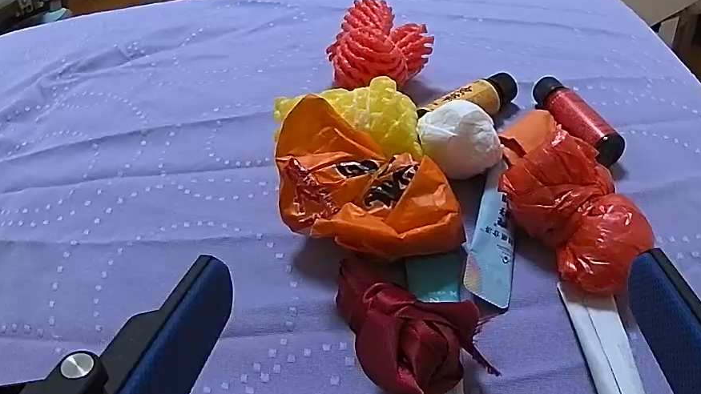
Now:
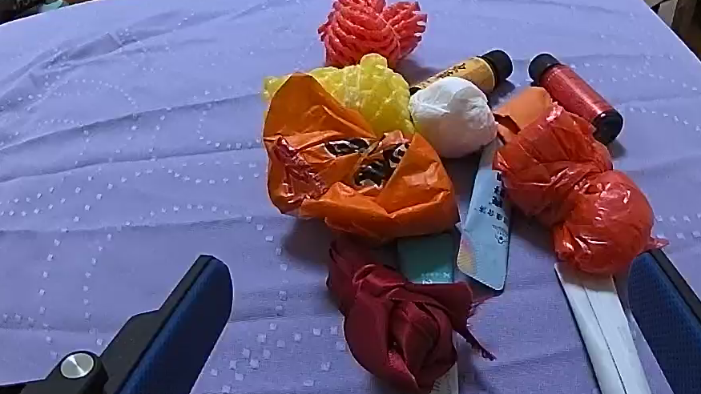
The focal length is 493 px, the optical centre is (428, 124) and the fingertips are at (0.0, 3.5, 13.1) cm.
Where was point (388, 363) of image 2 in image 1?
[397, 378]
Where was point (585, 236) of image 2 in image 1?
[587, 257]
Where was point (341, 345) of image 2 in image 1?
[351, 360]
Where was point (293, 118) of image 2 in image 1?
[305, 139]
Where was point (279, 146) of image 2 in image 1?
[291, 166]
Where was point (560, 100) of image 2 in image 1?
[564, 123]
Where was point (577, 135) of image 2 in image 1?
[581, 159]
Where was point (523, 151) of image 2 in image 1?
[528, 174]
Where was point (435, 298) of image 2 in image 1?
[443, 315]
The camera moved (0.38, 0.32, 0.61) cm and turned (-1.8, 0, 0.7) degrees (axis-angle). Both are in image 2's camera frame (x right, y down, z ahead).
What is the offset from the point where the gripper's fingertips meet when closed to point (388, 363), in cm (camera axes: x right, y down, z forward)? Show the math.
In image 1: (397, 378)
Lens distortion: too large to triangulate
Depth by eye ≈ 13.8 cm
Right of the camera ≈ -1.2 cm
Down from the camera ≈ 7.3 cm
From the fingertips = (right, down, depth) - fingertips = (-1.2, 7.3, 13.8) - (0.0, 3.5, 13.1) = (-1.2, 3.8, 0.7) cm
Between the fingers? no
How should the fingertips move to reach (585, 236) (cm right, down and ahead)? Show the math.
In image 1: (587, 257)
Lens distortion: small
Corrected for the turn = (587, 257) rotated by (1.8, 0, -0.7) degrees = (587, 239)
Parallax in y = 239 - 236 = 3 px, too small to triangulate
Depth by eye ≈ 18.4 cm
Right of the camera ≈ 6.2 cm
Down from the camera ≈ 4.4 cm
From the fingertips = (right, down, depth) - fingertips = (6.2, 4.4, 18.4) - (0.0, 3.5, 13.1) = (6.2, 0.9, 5.3) cm
Between the fingers? no
